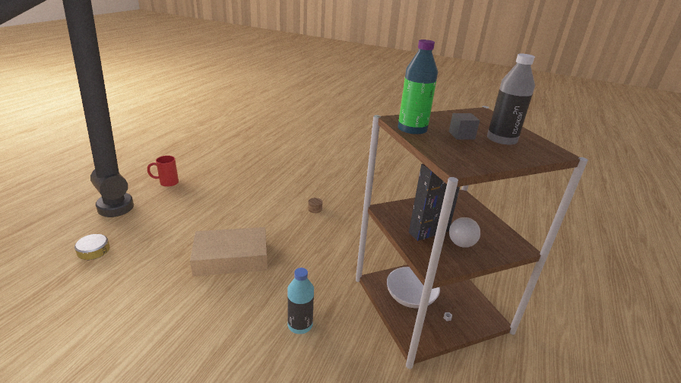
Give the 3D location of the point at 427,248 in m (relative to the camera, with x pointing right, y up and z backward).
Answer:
(0.193, -0.125, -0.909)

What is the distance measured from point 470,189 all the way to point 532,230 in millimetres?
302

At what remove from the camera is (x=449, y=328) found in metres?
1.02

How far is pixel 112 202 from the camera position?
1.35m

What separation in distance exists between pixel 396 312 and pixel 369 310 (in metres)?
0.07

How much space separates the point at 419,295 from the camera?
110.6 centimetres

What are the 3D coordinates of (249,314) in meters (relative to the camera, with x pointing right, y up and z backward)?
(-0.230, -0.313, -1.041)

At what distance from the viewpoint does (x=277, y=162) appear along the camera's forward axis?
1756 mm

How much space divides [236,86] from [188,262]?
65.70 inches

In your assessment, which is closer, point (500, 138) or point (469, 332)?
point (500, 138)

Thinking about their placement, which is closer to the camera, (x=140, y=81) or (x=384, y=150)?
(x=384, y=150)

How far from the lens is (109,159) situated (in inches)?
50.39

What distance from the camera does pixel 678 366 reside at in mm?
988

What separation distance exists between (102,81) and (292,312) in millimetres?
858

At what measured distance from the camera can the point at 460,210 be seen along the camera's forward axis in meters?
1.05

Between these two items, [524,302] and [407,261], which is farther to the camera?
[524,302]

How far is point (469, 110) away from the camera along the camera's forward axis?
38.97 inches
